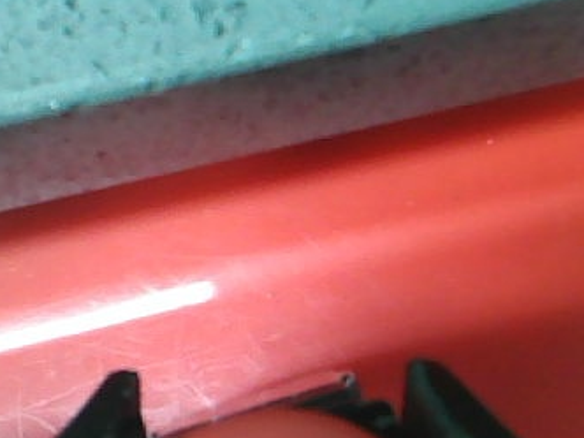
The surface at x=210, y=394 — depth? 19.2 cm
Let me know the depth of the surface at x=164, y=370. 19.4 cm
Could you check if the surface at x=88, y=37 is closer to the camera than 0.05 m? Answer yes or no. no
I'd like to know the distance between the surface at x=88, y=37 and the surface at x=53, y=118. 1.2 cm
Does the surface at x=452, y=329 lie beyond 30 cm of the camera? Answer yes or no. no
